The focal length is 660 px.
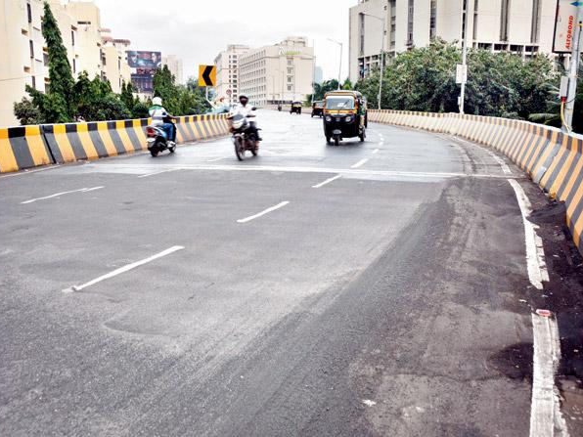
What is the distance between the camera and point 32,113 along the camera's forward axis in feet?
149

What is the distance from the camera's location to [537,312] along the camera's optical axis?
563 centimetres

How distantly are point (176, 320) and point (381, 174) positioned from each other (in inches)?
427

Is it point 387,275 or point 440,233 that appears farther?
point 440,233

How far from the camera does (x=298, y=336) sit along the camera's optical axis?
16.3 feet

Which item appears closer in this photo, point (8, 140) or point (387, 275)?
point (387, 275)

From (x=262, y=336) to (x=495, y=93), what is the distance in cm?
5535

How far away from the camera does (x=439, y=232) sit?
29.2ft

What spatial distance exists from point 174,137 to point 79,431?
19.0m

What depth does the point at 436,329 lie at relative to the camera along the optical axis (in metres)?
5.18

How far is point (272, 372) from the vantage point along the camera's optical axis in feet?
14.3

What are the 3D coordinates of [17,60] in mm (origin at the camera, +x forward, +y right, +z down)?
(48550, -19956, -11528)

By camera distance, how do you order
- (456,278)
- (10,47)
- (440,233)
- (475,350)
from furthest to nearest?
(10,47) > (440,233) > (456,278) > (475,350)

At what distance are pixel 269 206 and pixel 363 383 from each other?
6.81m

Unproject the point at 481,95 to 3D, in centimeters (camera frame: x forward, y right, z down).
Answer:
(5483, 1579, -1023)

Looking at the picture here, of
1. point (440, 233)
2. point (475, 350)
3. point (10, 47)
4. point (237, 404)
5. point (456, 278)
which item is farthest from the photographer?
point (10, 47)

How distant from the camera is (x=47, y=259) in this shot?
7.32 m

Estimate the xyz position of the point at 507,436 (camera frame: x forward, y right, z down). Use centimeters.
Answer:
(357, 116, 118)

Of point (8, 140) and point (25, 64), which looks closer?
point (8, 140)

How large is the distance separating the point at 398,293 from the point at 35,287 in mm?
3364

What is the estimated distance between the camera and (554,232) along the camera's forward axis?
8.95 metres

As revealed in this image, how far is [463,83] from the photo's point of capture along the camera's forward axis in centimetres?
3907

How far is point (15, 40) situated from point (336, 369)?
50384mm
